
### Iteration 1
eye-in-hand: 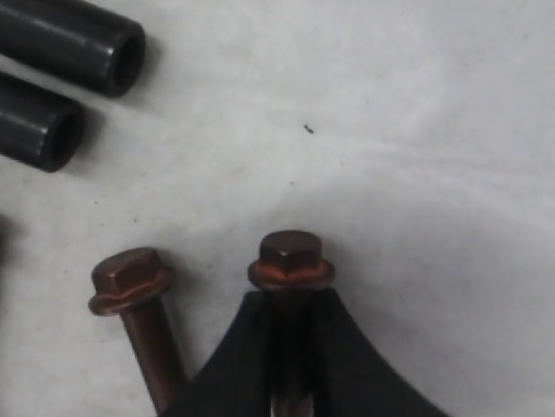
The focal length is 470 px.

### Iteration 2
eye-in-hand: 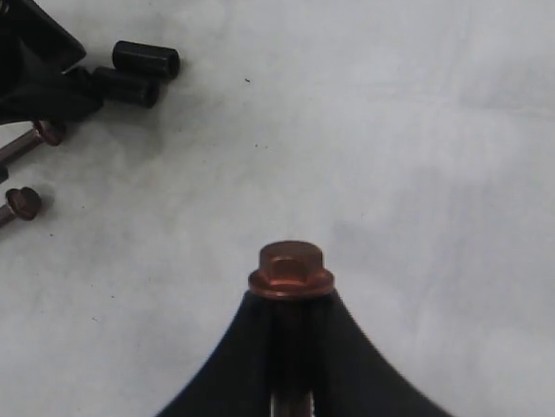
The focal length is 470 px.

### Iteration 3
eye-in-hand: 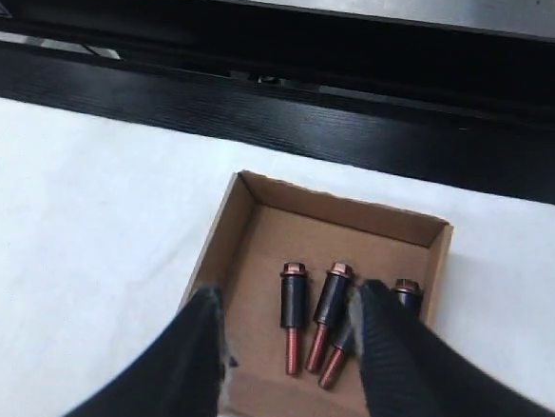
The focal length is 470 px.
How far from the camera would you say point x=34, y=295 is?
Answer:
13.1 inches
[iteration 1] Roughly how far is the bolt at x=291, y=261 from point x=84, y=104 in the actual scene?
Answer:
2.3 inches
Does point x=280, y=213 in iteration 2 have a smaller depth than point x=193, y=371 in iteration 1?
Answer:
No
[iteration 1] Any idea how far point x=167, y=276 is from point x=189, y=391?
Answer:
1.4 inches
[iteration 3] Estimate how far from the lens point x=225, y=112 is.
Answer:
14.4 inches
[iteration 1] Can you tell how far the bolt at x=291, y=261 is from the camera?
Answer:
3.9 inches
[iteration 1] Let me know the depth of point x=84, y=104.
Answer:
4.2 inches
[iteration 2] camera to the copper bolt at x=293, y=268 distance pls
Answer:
4.0 inches
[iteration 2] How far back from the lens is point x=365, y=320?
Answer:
9.5 inches
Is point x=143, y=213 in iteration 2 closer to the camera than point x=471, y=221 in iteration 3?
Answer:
Yes
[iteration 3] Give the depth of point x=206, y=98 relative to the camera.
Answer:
14.7 inches
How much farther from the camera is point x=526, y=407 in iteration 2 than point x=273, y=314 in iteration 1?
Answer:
4.8 inches
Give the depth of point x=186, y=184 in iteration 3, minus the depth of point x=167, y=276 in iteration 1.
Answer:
9.4 inches
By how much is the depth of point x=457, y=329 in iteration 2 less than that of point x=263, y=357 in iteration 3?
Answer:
2.3 inches
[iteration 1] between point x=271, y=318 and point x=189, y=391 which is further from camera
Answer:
Point x=271, y=318
